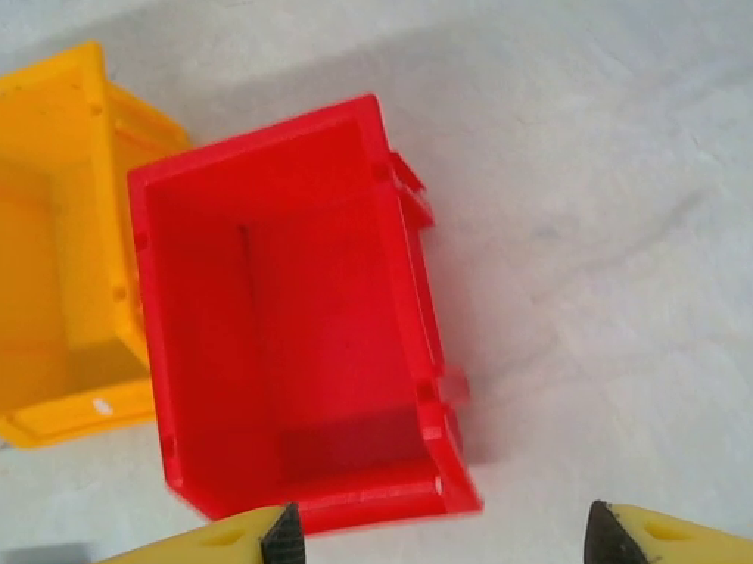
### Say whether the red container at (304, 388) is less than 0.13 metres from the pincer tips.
nope

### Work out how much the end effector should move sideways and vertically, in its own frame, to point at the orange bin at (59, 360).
left: 0.222 metres, down: 0.099 metres

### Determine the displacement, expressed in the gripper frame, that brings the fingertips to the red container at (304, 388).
left: 0.071 metres, down: 0.097 metres, forward: 0.191 metres

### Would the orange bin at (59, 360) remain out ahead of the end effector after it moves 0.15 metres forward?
yep

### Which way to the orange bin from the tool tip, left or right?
left

